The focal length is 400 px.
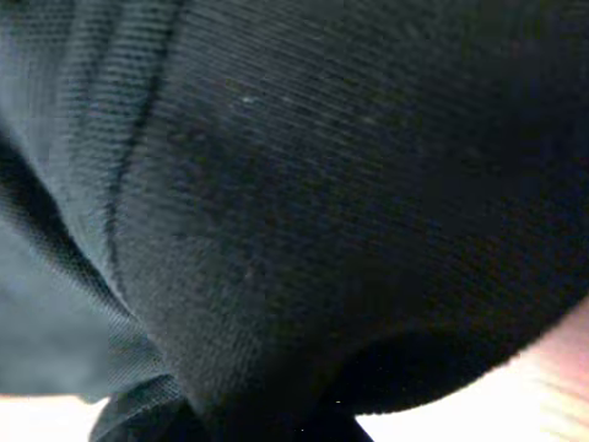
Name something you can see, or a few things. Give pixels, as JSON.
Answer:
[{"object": "dark cloth", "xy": [339, 195]}]

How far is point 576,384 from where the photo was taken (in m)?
0.098

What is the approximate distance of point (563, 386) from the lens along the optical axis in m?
0.099

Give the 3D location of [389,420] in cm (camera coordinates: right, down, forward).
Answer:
(2.8, 5.9, 12.0)

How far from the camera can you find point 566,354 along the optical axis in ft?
0.318

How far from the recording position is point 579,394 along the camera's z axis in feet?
0.322

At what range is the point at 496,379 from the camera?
105 mm

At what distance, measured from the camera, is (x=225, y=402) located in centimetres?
6.5

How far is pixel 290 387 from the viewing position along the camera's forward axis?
75 millimetres

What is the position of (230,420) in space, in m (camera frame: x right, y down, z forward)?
(-0.010, 0.031, 0.061)

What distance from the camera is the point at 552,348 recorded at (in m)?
0.098
